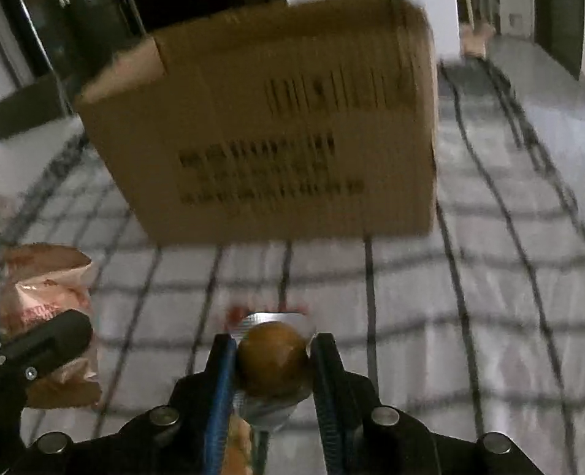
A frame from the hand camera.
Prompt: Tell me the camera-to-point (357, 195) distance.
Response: Maybe 24.6 cm.

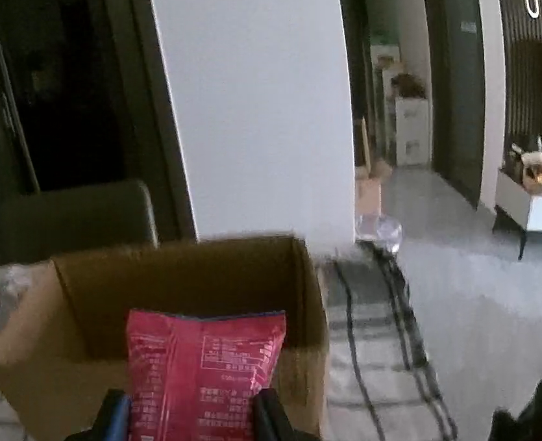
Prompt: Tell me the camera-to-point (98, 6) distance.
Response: Maybe 131.3 cm.

